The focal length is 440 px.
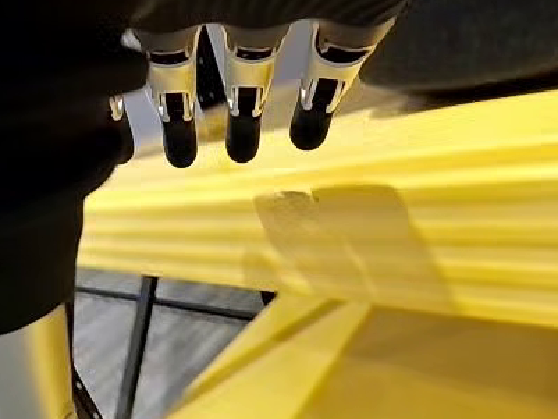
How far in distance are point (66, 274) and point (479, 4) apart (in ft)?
0.72

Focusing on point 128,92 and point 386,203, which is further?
point 386,203

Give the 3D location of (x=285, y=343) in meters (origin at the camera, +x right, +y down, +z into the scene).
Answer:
(0.010, 0.203, 0.665)

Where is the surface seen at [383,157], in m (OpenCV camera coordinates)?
(0.035, -0.018, 0.161)

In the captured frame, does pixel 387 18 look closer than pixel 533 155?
Yes

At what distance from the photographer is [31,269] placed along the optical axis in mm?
59

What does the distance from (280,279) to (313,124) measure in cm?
8.5

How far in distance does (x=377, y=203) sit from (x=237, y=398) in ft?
1.69

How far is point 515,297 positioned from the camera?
0.14m

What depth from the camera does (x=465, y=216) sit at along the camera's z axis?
145 millimetres

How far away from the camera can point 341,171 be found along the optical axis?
0.17 meters

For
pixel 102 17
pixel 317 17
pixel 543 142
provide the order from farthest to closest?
pixel 543 142 → pixel 317 17 → pixel 102 17

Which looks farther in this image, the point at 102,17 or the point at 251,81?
the point at 251,81

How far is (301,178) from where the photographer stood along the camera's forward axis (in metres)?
0.18

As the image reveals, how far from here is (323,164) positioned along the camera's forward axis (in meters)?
0.18

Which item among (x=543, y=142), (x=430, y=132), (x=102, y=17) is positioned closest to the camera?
(x=102, y=17)

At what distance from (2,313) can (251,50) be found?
0.317 feet

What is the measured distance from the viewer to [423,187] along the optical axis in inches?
5.85

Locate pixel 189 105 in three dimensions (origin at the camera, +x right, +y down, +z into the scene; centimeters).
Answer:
(-3.1, -3.6, 15.0)

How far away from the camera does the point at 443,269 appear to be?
153mm

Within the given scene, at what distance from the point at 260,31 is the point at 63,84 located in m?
0.07

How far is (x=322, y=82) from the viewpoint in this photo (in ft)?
0.44

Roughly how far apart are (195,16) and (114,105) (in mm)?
23
